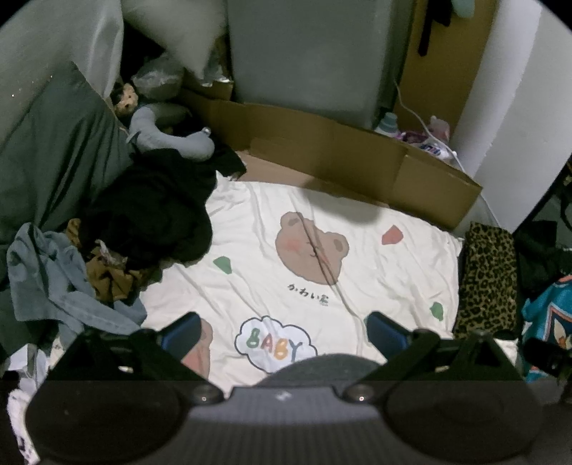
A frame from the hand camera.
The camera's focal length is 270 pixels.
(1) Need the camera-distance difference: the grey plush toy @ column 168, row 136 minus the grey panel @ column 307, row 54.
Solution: 3.8 in
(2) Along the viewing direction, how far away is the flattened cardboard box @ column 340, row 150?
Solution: 28.5 in
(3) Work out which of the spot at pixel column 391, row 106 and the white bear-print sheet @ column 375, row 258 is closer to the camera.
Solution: The white bear-print sheet @ column 375, row 258
